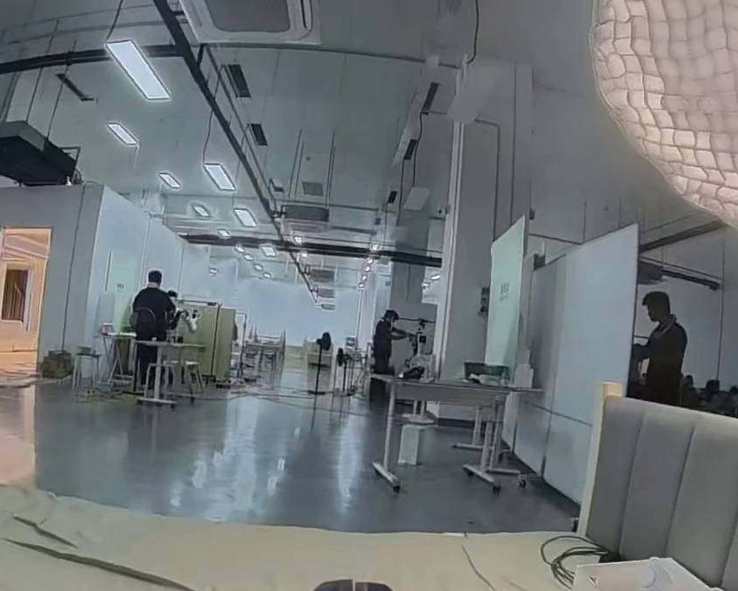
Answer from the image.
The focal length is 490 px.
Input: How far away from the viewer does the surface at (545, 479) sit?
Output: 11.2ft
Input: How far is the surface at (712, 68) to the surface at (558, 14)?
Output: 17.1ft
Input: Tell me the distance between the camera and the surface at (547, 138).
Output: 22.7ft
